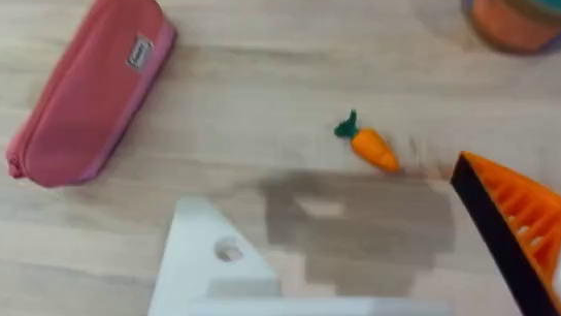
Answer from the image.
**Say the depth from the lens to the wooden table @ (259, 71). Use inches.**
Around 18.3 in.

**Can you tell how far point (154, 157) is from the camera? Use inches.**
Around 17.8 in.

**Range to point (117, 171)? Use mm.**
Around 451 mm.

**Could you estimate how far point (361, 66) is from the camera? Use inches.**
Around 17.6 in.

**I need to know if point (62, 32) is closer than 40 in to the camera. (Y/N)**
Y.

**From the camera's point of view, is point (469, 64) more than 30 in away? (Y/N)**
N.

